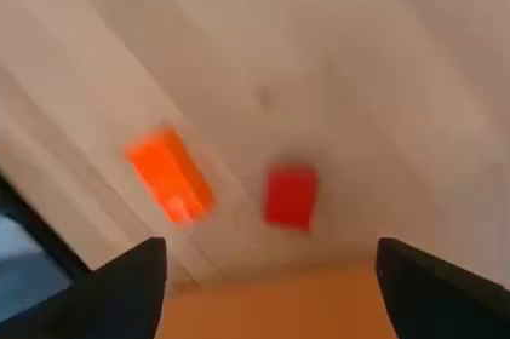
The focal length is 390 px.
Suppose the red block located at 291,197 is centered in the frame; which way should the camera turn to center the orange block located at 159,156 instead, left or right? left
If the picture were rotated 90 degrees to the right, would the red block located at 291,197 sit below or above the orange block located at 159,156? below
